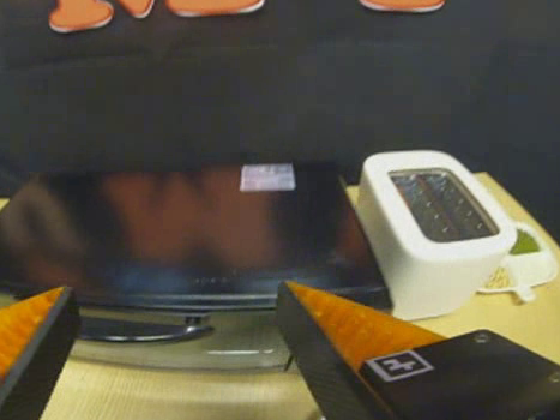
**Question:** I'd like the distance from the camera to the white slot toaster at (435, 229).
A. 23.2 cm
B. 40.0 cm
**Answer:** B

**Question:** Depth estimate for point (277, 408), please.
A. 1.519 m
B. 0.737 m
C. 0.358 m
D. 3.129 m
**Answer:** C

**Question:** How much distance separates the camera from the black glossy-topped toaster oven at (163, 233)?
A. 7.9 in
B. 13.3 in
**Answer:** B

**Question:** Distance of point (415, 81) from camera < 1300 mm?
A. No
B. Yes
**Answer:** B

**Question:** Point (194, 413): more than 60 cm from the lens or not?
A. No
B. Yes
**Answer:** A

